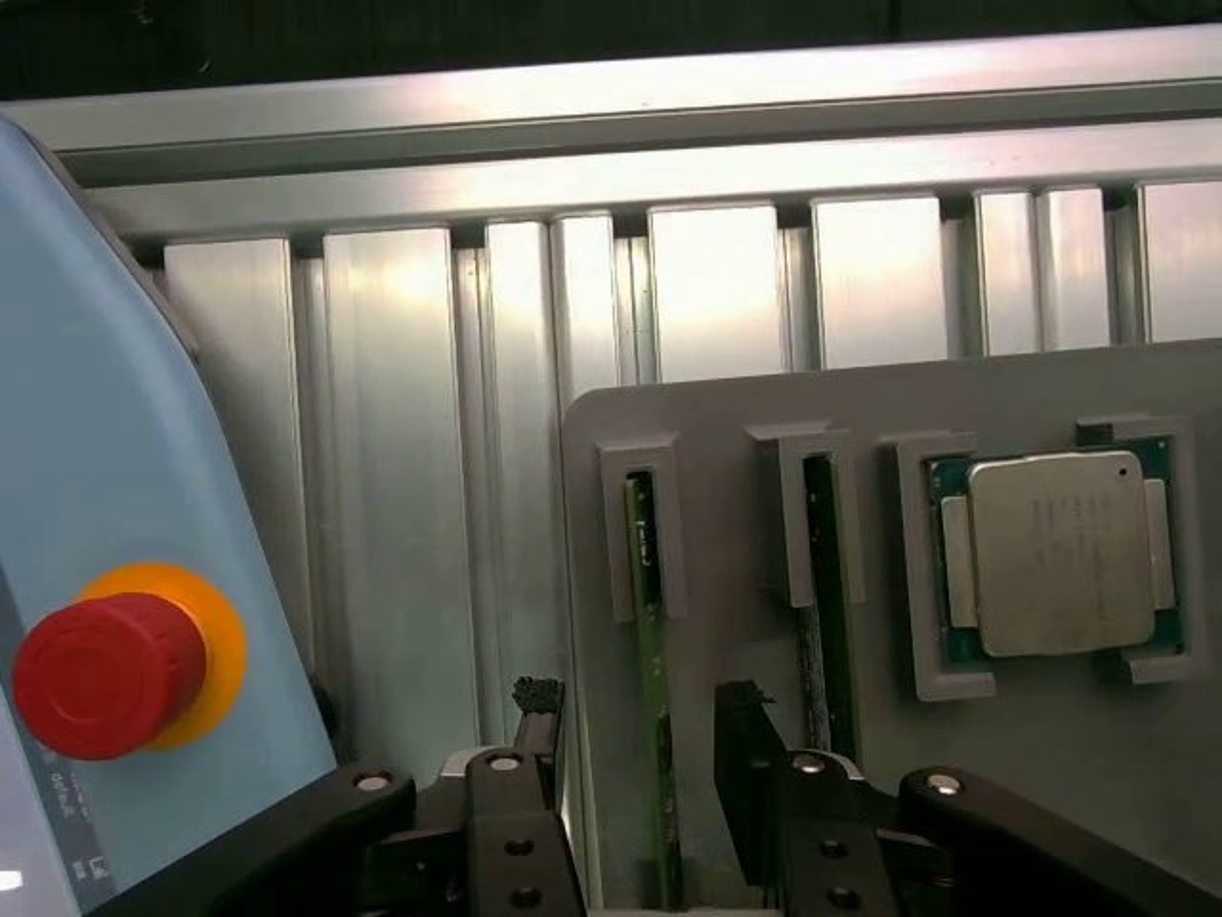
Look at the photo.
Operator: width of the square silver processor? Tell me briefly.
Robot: I'd say 3.8 centimeters.
